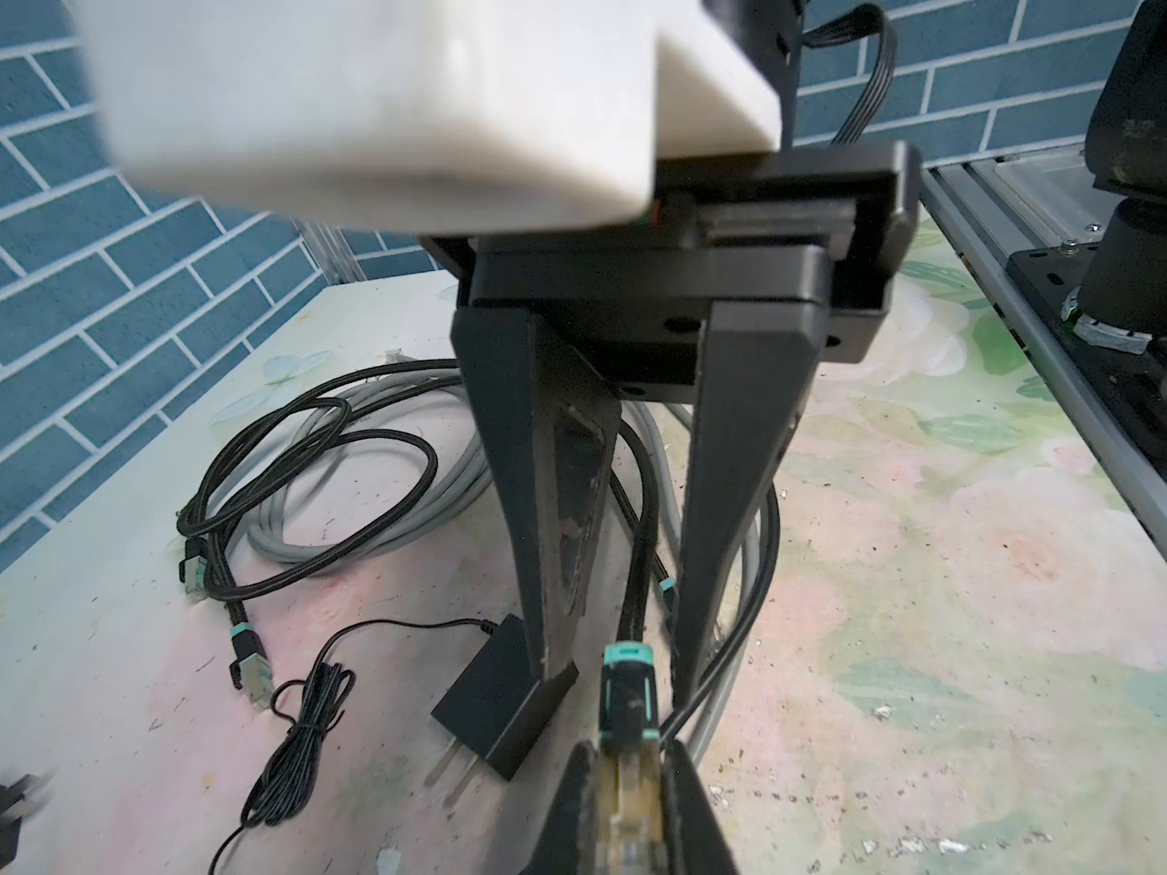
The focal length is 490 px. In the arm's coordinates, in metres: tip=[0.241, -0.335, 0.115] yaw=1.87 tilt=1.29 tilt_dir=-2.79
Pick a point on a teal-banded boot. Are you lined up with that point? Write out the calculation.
Teal-banded boot: at (628, 693)
Spot straight below the gripper: (620, 762)
Error right in the image ≈ 0.002 m
Error up in the image ≈ 0.011 m
Image right, in the arm's axes = (cos(yaw), sin(yaw)) = (cos(1.87), sin(1.87)) = (-0.295, 0.956)
Image up, in the arm's axes = (-sin(yaw), cos(yaw)) = (-0.956, -0.295)
Move = error right × image right + error up × image up = 0.002 × (-0.295, 0.956) + 0.011 × (-0.956, -0.295) = (-0.011, -0.001) m
Goal = tip + move = (0.241, -0.335) + (-0.011, -0.001) = (0.230, -0.336) m
Length of the move = √((-0.011)² + (-0.001)²) = 0.011 m
Lined up (within 0.02 m)? 0.011 < 0.02, so yes
